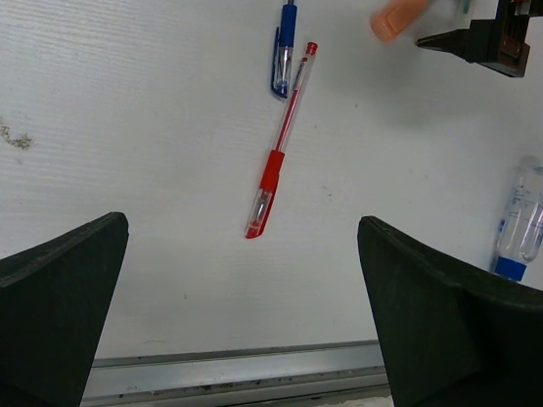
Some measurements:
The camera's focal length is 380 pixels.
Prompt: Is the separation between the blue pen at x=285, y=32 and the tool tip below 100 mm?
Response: nope

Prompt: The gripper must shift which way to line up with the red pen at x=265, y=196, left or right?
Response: right

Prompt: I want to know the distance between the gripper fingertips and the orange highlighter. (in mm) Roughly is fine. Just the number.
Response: 250

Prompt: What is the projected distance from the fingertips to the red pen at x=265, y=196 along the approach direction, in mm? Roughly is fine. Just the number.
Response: 83

